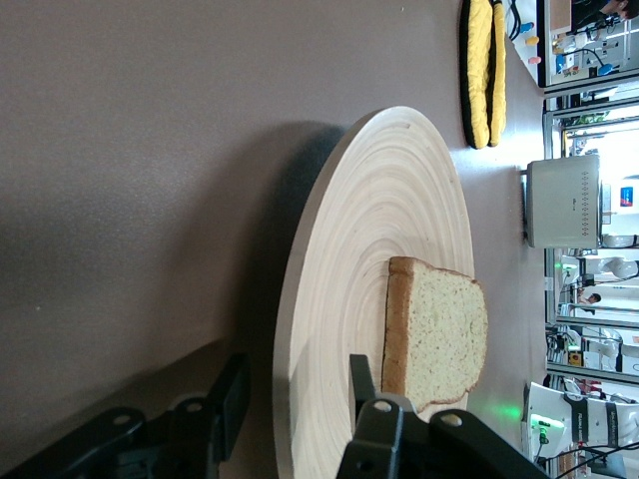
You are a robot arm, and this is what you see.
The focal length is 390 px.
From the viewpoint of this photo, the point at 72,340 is 12.7 cm away.
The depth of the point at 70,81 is 12.7 cm.
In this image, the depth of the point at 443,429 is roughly 10.4 cm.
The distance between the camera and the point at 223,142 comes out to 18.2 cm.
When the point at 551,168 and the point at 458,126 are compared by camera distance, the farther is the point at 551,168.
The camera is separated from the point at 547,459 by 108.0 cm.
